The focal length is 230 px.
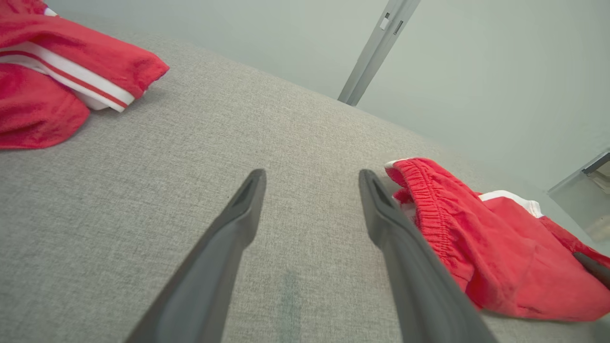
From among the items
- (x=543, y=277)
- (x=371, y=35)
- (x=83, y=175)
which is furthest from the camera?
(x=371, y=35)

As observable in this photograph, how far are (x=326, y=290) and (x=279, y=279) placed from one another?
32mm

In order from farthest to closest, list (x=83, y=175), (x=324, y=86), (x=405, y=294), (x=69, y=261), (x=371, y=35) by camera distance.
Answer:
(x=324, y=86), (x=371, y=35), (x=83, y=175), (x=69, y=261), (x=405, y=294)

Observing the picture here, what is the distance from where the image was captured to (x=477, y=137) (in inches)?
31.74

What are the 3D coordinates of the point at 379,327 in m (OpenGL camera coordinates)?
(0.049, -0.106, -0.149)

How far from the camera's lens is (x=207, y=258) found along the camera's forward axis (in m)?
0.06

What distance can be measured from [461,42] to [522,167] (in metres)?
0.62

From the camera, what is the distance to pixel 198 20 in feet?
1.92

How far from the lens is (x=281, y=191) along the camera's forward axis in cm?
19.3

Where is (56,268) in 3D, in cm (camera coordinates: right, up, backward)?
(-12.4, -5.2, -10.9)

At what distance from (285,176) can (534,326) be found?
0.26 meters

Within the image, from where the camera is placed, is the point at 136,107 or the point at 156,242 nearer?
the point at 156,242

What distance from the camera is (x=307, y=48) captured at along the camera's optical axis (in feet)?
2.06

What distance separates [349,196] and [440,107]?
0.69m

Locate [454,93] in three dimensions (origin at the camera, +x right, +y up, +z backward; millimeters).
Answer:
(463, 219, -707)

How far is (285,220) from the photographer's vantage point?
0.576ft

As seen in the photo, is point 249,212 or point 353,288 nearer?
point 249,212

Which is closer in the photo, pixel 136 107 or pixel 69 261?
pixel 69 261

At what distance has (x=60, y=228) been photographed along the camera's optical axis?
12.0 centimetres

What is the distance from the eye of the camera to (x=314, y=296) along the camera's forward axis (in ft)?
0.48

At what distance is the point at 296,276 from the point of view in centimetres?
15.1

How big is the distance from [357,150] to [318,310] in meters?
0.18

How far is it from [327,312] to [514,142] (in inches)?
39.73
